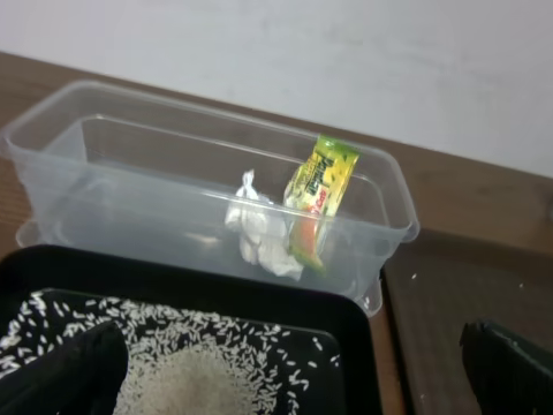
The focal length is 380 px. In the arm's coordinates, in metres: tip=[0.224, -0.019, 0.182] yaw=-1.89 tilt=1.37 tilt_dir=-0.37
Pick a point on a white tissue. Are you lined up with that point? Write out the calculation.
White tissue: at (262, 228)
Going straight down, the gripper lands: below the image
Error right in the image ≈ 0.005 m
Error up in the image ≈ 0.157 m
Image right, in the arm's axes = (cos(yaw), sin(yaw)) = (cos(-1.89), sin(-1.89)) = (-0.314, -0.949)
Image up, in the arm's axes = (-sin(yaw), cos(yaw)) = (0.949, -0.314)
Move = error right * image right + error up * image up = 0.005 * (-0.314, -0.949) + 0.157 * (0.949, -0.314) = (0.147, -0.054) m
New position = tip + move = (0.224, -0.019) + (0.147, -0.054) = (0.371, -0.073) m
Length of the move = sqrt(0.147^2 + (-0.054)^2) = 0.157 m
Lined up (within 0.02 m)? 0.157 >= 0.02, so no
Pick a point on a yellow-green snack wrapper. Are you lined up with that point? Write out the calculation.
Yellow-green snack wrapper: at (318, 183)
Going straight down, the gripper lands: below the image
Error right in the image ≈ 0.058 m
Error up in the image ≈ 0.253 m
Image right, in the arm's axes = (cos(yaw), sin(yaw)) = (cos(-1.89), sin(-1.89)) = (-0.314, -0.949)
Image up, in the arm's axes = (-sin(yaw), cos(yaw)) = (0.949, -0.314)
Move = error right * image right + error up * image up = 0.058 * (-0.314, -0.949) + 0.253 * (0.949, -0.314) = (0.222, -0.134) m
New position = tip + move = (0.224, -0.019) + (0.222, -0.134) = (0.446, -0.153) m
Length of the move = sqrt(0.222^2 + (-0.134)^2) = 0.259 m
Lined up (within 0.02 m)? 0.259 >= 0.02, so no
